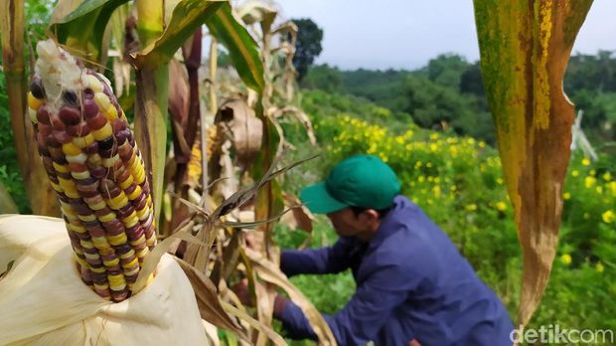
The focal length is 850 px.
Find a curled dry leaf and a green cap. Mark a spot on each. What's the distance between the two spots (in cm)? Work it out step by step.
Curled dry leaf: pixel (241, 129), depth ~ 169.1 cm
Green cap: pixel (354, 186), depth ~ 198.3 cm
Gap across the image ~ 26.7 cm
Depth gap = 198.3 - 169.1 = 29.2 cm
Total distance = sqrt(gap across the image**2 + depth gap**2) = sqrt(26.7**2 + 29.2**2) = 39.6 cm
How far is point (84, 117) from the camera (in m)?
0.993
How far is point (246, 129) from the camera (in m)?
1.693
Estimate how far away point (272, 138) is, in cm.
158.4
